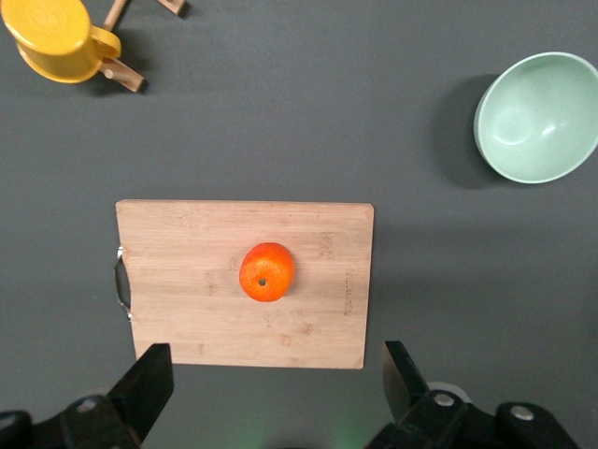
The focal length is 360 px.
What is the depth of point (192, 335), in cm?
51.2
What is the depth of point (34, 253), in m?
0.50
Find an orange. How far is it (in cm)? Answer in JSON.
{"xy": [266, 271], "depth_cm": 42.2}
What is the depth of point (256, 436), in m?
0.57
